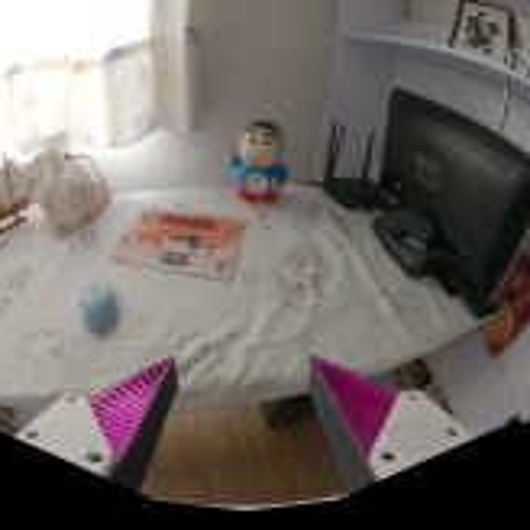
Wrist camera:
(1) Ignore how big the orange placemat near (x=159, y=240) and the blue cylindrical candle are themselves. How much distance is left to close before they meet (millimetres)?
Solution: 103
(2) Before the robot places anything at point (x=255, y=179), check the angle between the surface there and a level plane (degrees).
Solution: 89
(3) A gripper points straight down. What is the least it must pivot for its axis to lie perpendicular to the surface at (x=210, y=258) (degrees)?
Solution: 0
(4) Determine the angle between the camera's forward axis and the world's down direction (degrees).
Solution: 48
